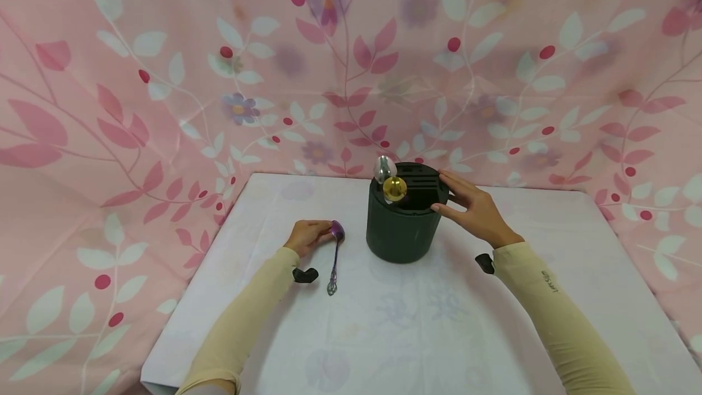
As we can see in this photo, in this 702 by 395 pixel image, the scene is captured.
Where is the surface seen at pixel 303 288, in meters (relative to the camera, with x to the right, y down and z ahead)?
(-0.106, 0.223, 0.578)

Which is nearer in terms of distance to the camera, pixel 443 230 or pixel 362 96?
pixel 362 96

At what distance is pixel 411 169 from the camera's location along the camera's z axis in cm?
53.4

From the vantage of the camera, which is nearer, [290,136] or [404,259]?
[404,259]

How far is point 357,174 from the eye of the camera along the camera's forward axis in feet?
2.625

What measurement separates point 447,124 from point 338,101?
0.844 ft

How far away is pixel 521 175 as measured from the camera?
717 mm

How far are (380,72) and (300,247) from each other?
1.414ft

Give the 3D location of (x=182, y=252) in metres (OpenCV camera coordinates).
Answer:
(-0.371, 0.133, 0.577)

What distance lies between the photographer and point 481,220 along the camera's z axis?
1.390 feet

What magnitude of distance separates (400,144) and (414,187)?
8.97 inches

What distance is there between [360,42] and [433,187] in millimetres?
329

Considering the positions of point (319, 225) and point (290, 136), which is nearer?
point (319, 225)

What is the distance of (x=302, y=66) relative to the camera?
0.547m

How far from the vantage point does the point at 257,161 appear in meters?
0.798

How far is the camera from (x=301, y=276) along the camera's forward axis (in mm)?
520

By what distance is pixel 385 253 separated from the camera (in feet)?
1.942

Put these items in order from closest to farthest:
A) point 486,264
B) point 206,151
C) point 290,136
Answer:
point 486,264 < point 206,151 < point 290,136

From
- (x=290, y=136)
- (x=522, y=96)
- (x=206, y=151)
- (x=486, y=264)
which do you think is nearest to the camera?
(x=486, y=264)

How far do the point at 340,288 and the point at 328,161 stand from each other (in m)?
0.394

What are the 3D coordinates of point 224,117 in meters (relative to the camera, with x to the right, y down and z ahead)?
(-0.318, -0.222, 0.660)

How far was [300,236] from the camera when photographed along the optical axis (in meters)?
0.571

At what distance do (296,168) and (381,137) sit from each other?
296 millimetres
